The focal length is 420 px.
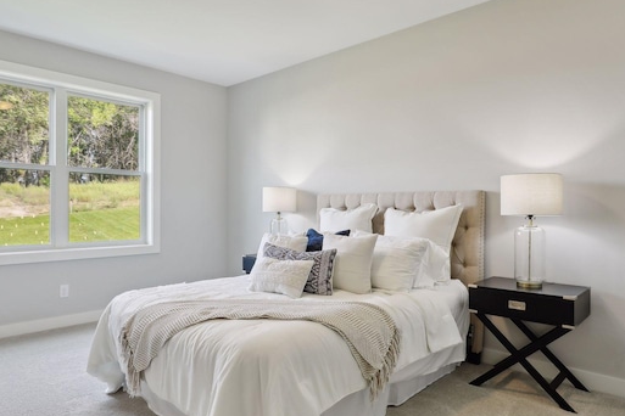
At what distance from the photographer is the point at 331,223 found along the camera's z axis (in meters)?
3.75

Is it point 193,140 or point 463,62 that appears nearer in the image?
point 463,62

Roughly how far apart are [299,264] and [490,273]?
4.91 ft

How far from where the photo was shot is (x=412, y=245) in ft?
9.30

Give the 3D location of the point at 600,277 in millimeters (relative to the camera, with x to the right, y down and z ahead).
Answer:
(1828, 449, 2734)

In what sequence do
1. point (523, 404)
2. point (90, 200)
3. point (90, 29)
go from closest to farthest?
point (523, 404), point (90, 29), point (90, 200)

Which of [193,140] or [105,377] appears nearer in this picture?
[105,377]

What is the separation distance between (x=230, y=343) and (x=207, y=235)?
3.57 meters

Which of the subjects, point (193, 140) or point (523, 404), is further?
point (193, 140)

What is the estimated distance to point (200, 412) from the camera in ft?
5.82

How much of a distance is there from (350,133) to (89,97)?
8.84ft

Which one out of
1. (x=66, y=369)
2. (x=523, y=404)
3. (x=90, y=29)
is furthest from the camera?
(x=90, y=29)

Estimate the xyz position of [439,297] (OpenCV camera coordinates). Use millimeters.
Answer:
(815, 580, 2739)

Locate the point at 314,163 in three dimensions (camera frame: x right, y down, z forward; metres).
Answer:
(0.02, -0.45, 4.41)

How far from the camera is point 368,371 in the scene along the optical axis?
203cm

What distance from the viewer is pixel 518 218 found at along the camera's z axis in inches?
120

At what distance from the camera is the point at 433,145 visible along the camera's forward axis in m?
3.52

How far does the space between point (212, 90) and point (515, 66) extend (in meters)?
3.48

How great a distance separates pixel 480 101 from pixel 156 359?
111 inches

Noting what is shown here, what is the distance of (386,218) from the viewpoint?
346cm

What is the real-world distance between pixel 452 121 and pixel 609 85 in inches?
39.9

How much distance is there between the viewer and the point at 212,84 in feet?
17.3

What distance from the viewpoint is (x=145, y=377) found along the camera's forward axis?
2.14m
